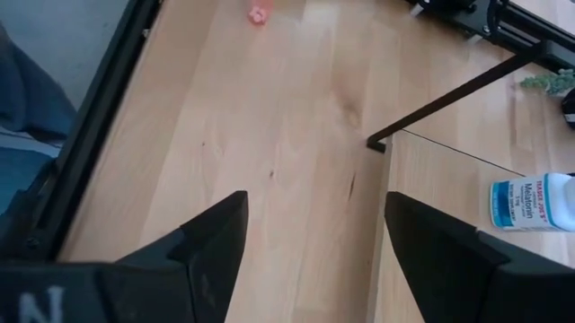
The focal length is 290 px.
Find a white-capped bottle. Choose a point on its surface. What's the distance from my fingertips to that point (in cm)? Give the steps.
Where the fingertips would meet: at (314, 209), depth ≈ 10.9 cm
White-capped bottle: at (532, 201), depth ≈ 26.3 cm
Ahead = object depth − fingertip depth = 26.3 − 10.9 = 15.4 cm
Right of the fingertips ≈ 21.4 cm
Down from the fingertips ≈ 1.9 cm
Total distance = √(ahead² + right² + down²) = √(15.4² + 21.4² + 1.9²) = 26.4 cm
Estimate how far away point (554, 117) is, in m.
0.458
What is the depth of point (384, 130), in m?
0.299
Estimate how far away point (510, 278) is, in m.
0.055
